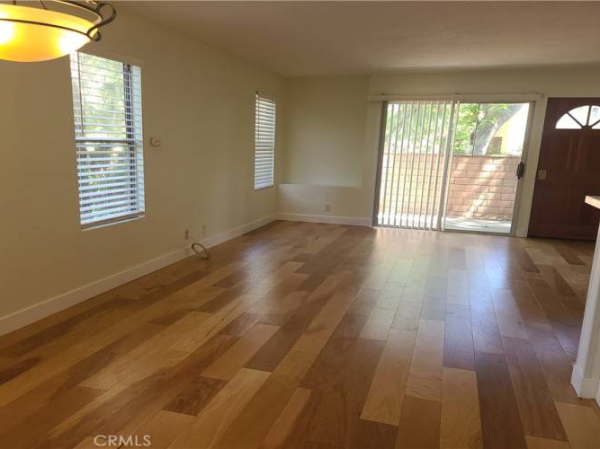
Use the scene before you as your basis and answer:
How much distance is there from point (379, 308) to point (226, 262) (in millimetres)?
1873

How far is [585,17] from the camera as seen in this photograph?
362cm

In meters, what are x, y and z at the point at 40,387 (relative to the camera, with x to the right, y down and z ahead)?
(-1.38, 0.87, 2.18)

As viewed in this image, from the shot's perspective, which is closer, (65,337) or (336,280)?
(65,337)

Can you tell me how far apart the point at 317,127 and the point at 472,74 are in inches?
98.8

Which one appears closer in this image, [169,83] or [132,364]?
[132,364]

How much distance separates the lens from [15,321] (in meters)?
2.81

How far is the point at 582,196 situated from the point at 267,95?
4.87m

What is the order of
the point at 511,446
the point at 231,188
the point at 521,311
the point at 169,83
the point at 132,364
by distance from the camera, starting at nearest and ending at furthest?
the point at 511,446, the point at 132,364, the point at 521,311, the point at 169,83, the point at 231,188

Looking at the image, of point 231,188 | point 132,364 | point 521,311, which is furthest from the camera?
point 231,188

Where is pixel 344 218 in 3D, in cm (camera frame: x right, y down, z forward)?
(76, -10, 730)

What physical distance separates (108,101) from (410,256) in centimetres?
373

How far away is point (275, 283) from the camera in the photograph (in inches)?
160

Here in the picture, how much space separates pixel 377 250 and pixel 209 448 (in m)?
3.97

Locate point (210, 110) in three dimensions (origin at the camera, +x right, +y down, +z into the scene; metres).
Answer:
(-1.09, -1.38, 5.06)

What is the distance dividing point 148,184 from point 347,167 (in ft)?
13.4

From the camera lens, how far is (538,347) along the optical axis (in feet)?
9.70

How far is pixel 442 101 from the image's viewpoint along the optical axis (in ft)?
21.6

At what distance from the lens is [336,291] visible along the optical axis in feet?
12.8

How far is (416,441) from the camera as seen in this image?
76.6 inches

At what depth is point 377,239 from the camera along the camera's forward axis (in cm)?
621

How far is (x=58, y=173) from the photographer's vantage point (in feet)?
10.1

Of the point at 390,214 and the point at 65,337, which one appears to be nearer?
the point at 65,337
